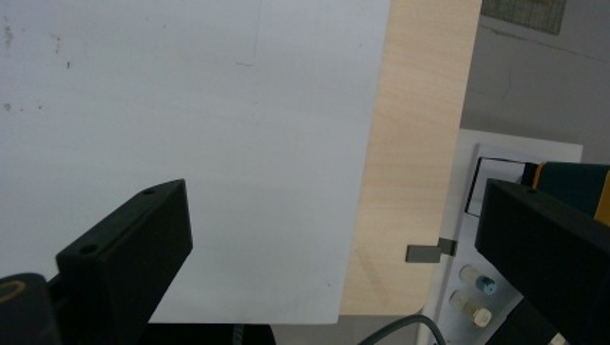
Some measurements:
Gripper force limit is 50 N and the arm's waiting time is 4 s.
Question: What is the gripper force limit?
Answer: 50 N

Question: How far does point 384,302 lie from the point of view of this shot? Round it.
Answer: I'd estimate 43 cm.

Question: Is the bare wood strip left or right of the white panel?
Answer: Right

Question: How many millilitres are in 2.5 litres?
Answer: There are 2,500 millilitres in 2.5 litres.

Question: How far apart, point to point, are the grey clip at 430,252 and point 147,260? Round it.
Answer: About 42 cm apart.

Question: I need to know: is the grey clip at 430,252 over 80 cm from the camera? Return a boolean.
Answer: False

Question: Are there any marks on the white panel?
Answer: Yes, it has small dark specks and faint scratches, mostly towards the upper left.

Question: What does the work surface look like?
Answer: It is a flat white panel with a strip of bare, light-coloured wood along its right side.

